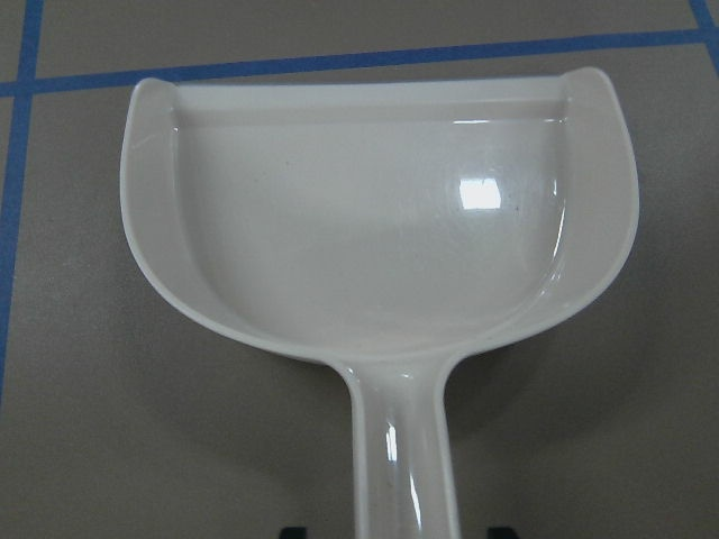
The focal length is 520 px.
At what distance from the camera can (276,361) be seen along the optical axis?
0.24 metres

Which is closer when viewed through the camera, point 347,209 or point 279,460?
point 279,460

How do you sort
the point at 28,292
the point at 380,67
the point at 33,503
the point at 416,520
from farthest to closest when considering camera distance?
the point at 380,67
the point at 28,292
the point at 33,503
the point at 416,520

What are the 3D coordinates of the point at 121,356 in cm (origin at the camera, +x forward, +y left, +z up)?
(24.1, 11.0, -3.9)

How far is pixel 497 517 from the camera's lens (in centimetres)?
22.1

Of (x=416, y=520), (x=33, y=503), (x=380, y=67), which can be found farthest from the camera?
(x=380, y=67)

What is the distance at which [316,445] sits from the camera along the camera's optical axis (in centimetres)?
22.9

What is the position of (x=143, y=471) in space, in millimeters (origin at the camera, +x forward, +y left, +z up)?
(226, 94, -86)

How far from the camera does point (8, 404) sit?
0.23 meters

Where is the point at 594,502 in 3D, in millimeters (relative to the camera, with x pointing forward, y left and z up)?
(223, -100, -98)

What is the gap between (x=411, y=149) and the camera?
0.859 ft

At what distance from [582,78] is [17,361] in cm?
30.5

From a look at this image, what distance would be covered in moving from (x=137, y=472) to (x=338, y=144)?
0.18 meters

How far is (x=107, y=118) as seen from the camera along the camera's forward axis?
0.924 ft

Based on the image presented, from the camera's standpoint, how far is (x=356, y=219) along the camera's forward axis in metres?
0.25

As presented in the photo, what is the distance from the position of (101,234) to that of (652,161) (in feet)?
0.94

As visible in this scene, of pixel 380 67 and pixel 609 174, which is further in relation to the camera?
pixel 380 67

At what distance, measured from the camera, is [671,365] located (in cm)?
24.2

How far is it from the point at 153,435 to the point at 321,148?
0.509 ft

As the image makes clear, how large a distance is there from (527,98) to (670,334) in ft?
0.44

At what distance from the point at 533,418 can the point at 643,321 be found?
2.85 inches

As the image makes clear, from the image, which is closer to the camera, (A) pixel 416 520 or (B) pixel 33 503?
(A) pixel 416 520

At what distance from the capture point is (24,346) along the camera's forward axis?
9.55 inches
